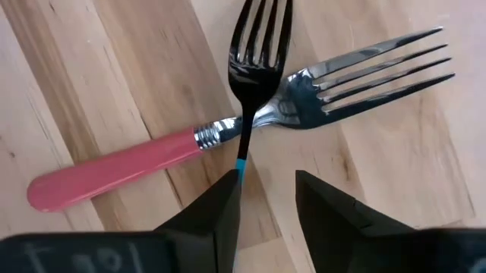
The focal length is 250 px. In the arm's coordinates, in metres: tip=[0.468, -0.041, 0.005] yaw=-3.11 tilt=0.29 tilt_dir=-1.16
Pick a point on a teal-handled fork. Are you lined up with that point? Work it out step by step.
Teal-handled fork: pixel (256, 82)
Going straight down, the gripper lands at: (271, 174)
Error right in the picture ≈ -0.007 m
Error up in the picture ≈ 0.043 m
Picture right, in the arm's axes = (cos(yaw), sin(yaw)) = (cos(-3.11), sin(-3.11)) = (-1.000, -0.032)
Picture up, in the arm's axes = (-sin(yaw), cos(yaw)) = (0.032, -1.000)
Move = error right · picture right + error up · picture up = -0.007 · (-1.000, -0.032) + 0.043 · (0.032, -1.000) = (0.008, -0.043) m
Goal = tip + move = (0.468, -0.041) + (0.008, -0.043) = (0.476, -0.084) m
Length of the move = √(0.008² + (-0.043)²) = 0.044 m
Lined up (within 0.02 m)? 0.044 ≥ 0.02, so no
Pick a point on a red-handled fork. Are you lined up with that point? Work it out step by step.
Red-handled fork: pixel (115, 171)
Going straight down, the gripper lands at: (271, 174)
Error right in the picture ≈ -0.074 m
Error up in the picture ≈ 0.002 m
Picture right, in the arm's axes = (cos(yaw), sin(yaw)) = (cos(-3.11), sin(-3.11)) = (-1.000, -0.032)
Picture up, in the arm's axes = (-sin(yaw), cos(yaw)) = (0.032, -1.000)
Move = error right · picture right + error up · picture up = -0.074 · (-1.000, -0.032) + 0.002 · (0.032, -1.000) = (0.074, 0.000) m
Goal = tip + move = (0.468, -0.041) + (0.074, 0.000) = (0.542, -0.041) m
Length of the move = √(0.074² + 0.000²) = 0.074 m
Lined up (within 0.02 m)? 0.074 ≥ 0.02, so no
